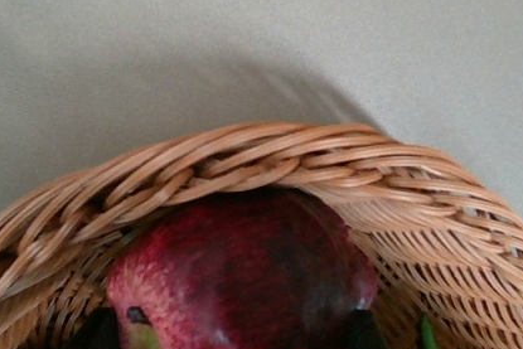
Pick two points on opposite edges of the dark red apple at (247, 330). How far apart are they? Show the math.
True size ~ 6.6 cm
Endpoints: (115, 312), (345, 344)
Apparent size = sqrt((345 - 115)**2 + (344 - 312)**2) = 232 px
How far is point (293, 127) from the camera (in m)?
0.127
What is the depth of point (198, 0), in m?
0.173
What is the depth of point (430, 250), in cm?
17.4
